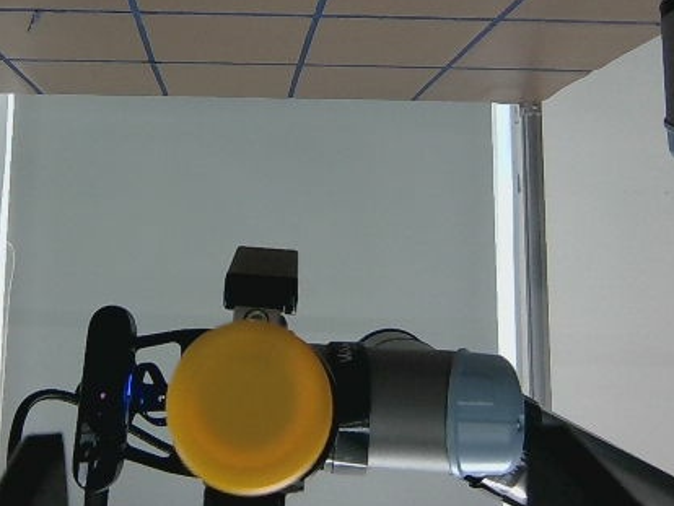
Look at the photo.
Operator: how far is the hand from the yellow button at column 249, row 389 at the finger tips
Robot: Approx. 120 millimeters.
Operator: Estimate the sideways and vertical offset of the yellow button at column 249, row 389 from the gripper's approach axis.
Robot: Left by 7 millimeters / down by 35 millimeters.
